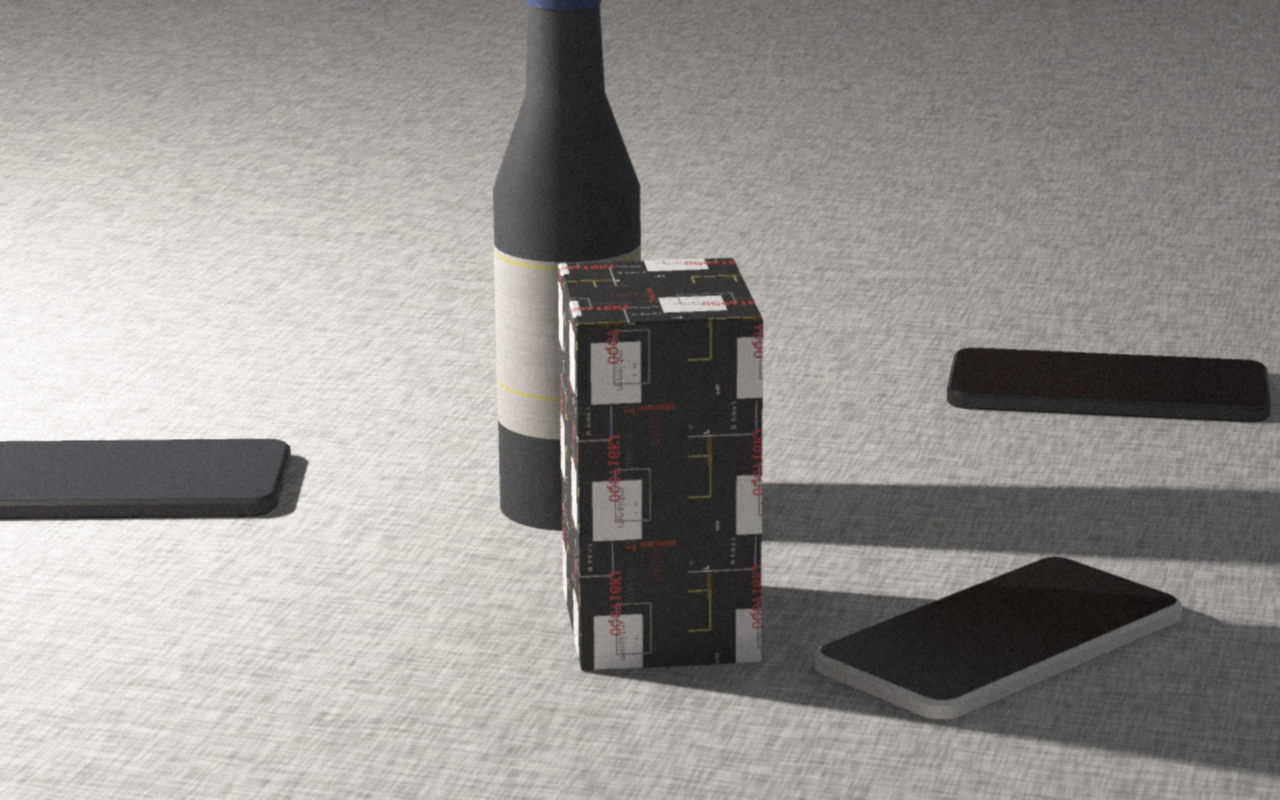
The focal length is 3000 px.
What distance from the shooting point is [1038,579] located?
1160 millimetres

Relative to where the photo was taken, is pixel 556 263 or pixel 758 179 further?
pixel 758 179

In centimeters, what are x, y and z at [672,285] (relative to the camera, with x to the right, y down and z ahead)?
(1.2, -4.2, 110.1)

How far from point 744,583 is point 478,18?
1183mm

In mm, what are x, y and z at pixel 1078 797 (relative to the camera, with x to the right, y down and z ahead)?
(146, 133, 1001)

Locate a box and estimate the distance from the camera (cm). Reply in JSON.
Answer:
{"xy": [661, 462], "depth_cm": 107.7}

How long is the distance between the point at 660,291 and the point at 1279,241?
64.2 cm

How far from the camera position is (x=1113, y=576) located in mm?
1162

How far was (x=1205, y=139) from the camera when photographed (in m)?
1.854

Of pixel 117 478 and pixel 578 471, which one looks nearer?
pixel 578 471

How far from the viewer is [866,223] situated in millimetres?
1676

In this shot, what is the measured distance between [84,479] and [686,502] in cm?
31.5

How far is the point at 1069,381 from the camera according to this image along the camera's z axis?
138.6 centimetres

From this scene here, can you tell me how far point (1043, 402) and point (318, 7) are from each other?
3.379ft

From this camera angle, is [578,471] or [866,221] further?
[866,221]

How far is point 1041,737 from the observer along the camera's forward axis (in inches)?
41.14

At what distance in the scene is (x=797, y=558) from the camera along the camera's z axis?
47.39 inches

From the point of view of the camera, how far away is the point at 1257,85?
1.992 m
